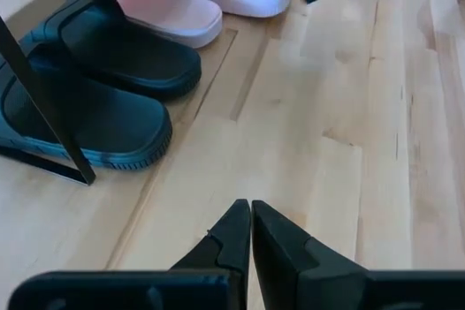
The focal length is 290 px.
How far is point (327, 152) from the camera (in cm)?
28.7
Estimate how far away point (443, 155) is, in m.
0.293
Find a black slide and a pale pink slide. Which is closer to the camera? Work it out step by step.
Black slide: at (148, 65), depth ≈ 29.7 cm
Pale pink slide: at (183, 20), depth ≈ 34.7 cm
Compare the depths: 29.7 < 34.7
Answer: black slide
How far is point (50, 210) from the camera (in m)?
0.240
